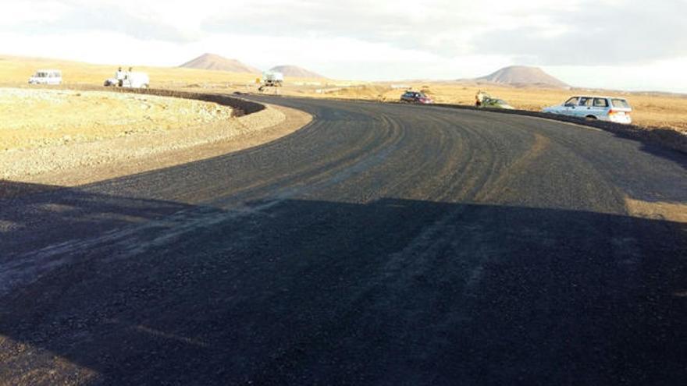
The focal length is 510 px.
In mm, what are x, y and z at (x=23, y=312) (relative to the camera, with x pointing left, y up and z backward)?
(2845, -1063, -4559)

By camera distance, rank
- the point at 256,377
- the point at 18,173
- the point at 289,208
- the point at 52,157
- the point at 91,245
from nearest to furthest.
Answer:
the point at 256,377 < the point at 91,245 < the point at 289,208 < the point at 18,173 < the point at 52,157

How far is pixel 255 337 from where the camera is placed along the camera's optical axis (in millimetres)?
4211

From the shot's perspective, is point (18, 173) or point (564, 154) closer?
point (18, 173)

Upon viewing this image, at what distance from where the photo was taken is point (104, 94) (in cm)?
4372

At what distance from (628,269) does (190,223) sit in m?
5.66

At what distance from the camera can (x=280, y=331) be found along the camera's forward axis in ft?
14.1

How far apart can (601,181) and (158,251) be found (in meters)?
9.25

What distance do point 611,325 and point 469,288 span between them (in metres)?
1.32

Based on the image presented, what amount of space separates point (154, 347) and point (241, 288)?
1.23m

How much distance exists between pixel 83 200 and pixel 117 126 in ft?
53.5

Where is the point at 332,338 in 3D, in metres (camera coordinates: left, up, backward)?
(0.09, -1.19, -4.21)

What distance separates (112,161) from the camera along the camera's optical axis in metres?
12.6

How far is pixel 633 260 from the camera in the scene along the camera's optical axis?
6223mm

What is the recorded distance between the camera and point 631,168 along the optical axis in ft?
41.9

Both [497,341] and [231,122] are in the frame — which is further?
[231,122]

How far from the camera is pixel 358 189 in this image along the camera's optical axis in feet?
32.0

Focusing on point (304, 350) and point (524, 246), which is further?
point (524, 246)

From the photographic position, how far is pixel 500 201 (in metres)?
9.01

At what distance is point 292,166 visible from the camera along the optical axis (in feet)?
39.8

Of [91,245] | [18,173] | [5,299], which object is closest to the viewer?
[5,299]

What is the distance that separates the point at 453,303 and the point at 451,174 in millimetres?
6793

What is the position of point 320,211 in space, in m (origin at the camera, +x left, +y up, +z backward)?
(0.37, -0.30, -8.17)
